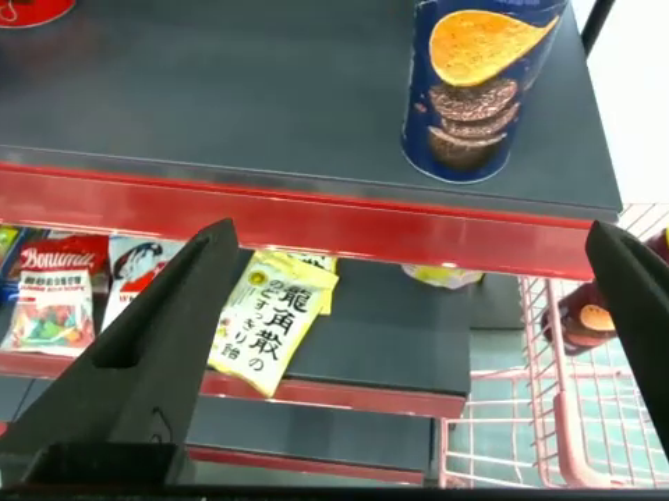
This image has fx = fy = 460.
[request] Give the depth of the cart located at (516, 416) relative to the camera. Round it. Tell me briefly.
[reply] The z-distance from the camera to the cart located at (516, 416) is 1.05 m.
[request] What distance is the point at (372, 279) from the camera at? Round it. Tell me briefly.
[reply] The point at (372, 279) lies at roughly 0.69 m from the camera.
